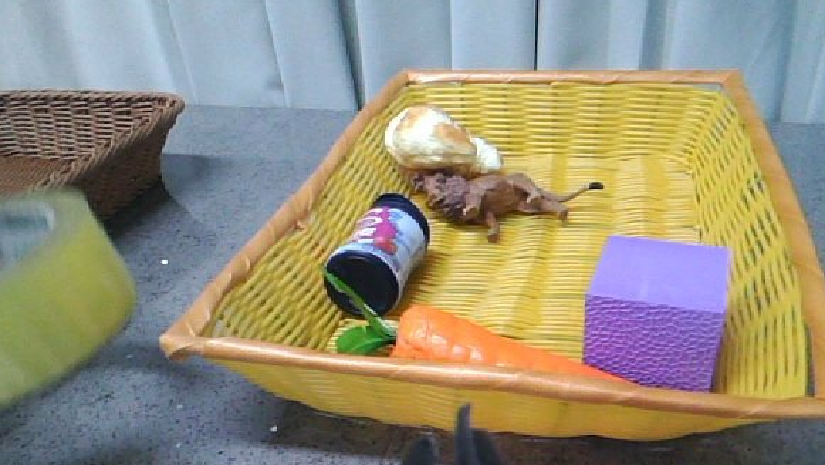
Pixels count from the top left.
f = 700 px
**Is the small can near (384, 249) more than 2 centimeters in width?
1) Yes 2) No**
1

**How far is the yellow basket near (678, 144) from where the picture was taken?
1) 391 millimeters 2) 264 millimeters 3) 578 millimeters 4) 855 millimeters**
3

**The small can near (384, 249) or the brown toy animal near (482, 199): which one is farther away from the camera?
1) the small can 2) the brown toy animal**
2

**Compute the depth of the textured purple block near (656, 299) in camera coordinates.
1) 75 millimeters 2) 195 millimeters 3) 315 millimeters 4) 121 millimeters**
3

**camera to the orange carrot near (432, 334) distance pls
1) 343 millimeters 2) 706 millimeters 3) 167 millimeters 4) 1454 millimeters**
1

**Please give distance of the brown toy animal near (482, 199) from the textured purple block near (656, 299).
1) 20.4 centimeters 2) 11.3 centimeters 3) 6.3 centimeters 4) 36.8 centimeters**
1

